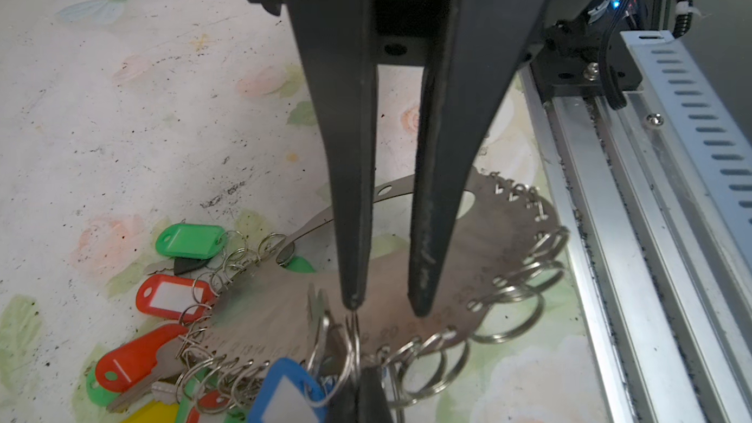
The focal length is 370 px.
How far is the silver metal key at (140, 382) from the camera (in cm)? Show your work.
Physical span ≈ 4.5 cm
Opposite edges: (107, 408), (180, 352)
Span in the image = √((180 − 107)² + (408 − 352)²) = 92 px
Distance from the camera = focal length × physical span ÷ span in the image = 370 × 4.5 ÷ 92 = 18.1 cm
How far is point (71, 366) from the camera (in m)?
0.196
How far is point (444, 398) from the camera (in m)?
0.173
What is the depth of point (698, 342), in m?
0.179
